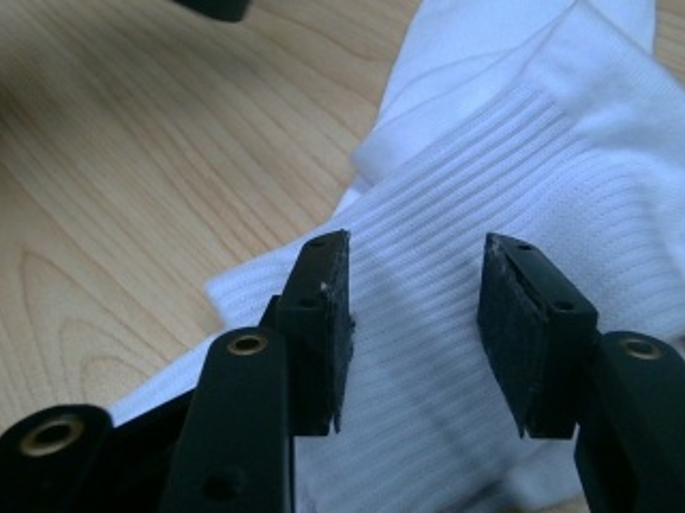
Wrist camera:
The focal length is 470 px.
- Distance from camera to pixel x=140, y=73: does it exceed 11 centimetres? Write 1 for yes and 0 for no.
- 1
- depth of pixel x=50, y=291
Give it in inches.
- In camera coordinates, pixel x=50, y=291 has a depth of 5.5 inches.
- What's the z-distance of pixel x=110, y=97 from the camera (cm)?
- The estimated depth of pixel x=110, y=97 from the camera is 18.0 centimetres.
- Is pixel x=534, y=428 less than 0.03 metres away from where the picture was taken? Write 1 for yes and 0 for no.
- 0
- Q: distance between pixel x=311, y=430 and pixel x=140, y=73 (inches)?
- As the crow flies, pixel x=311, y=430 to pixel x=140, y=73 is 6.4 inches.
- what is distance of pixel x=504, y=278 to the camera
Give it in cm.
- Pixel x=504, y=278 appears at a camera distance of 8.1 centimetres.
